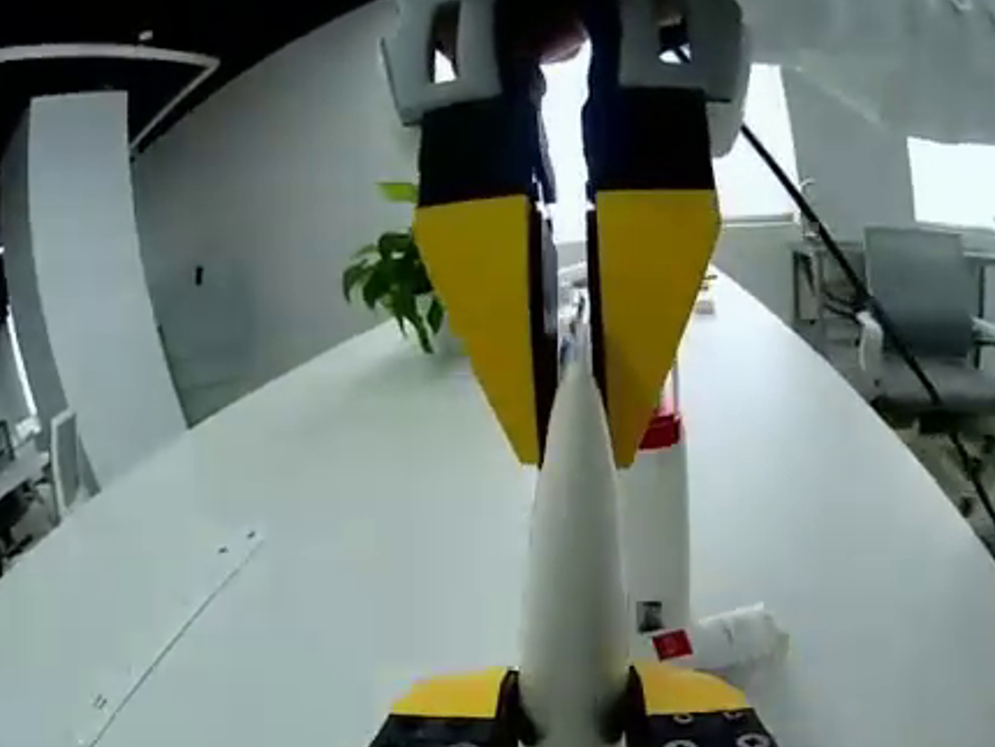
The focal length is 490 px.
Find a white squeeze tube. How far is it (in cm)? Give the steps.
Position in the image: (572, 646)
Edges: (526, 597), (623, 597)
Size in the image = 623 - 526 = 97 px
Real size ≈ 1.7 cm
Depth = focal length × real size / size in the image = 490 × 1.7 / 97 = 8.6 cm
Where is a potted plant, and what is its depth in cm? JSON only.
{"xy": [387, 271], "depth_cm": 82.9}
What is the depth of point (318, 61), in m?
1.91
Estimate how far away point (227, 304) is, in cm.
256.3
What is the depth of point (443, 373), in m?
0.80
